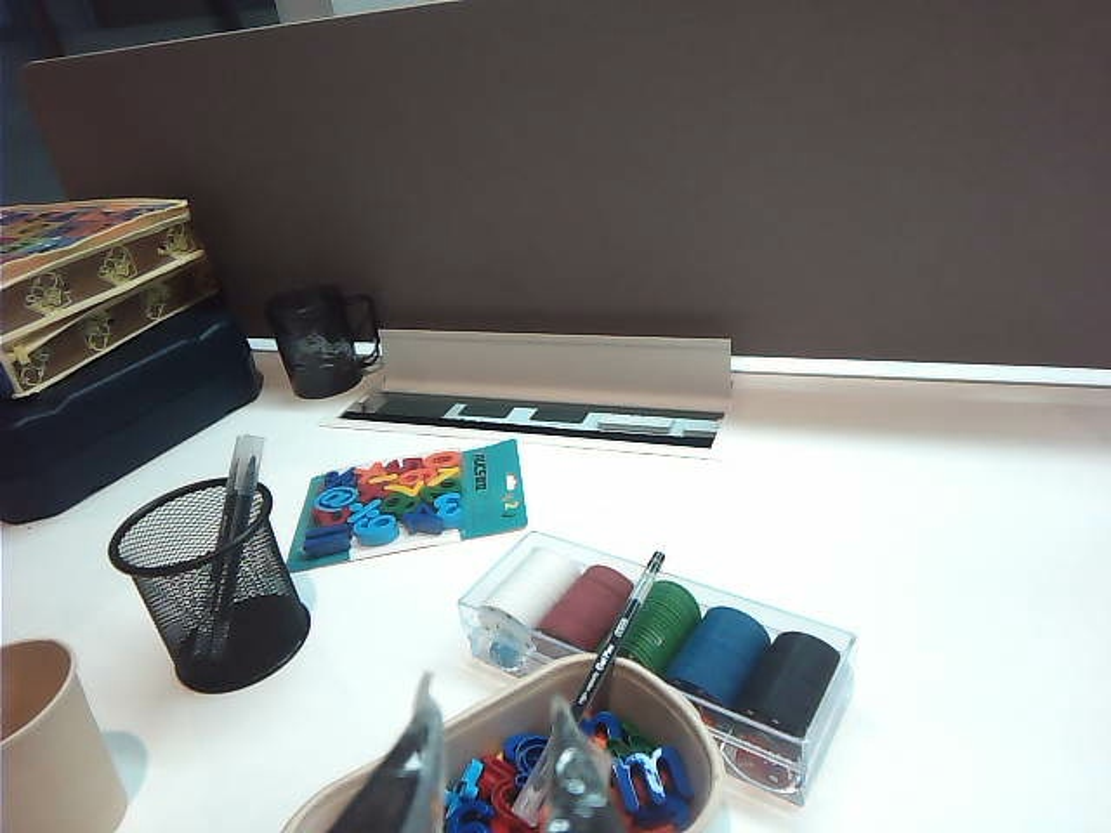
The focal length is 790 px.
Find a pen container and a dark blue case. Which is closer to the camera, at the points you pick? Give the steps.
Pen container: at (226, 608), depth: about 45.4 cm
Dark blue case: at (72, 438), depth: about 67.8 cm
Depths: 45.4 < 67.8
Closer to the camera: pen container
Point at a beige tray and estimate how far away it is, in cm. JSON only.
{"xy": [637, 695], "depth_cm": 38.2}
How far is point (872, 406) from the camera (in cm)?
66.4
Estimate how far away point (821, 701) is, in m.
0.365
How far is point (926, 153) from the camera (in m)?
0.591
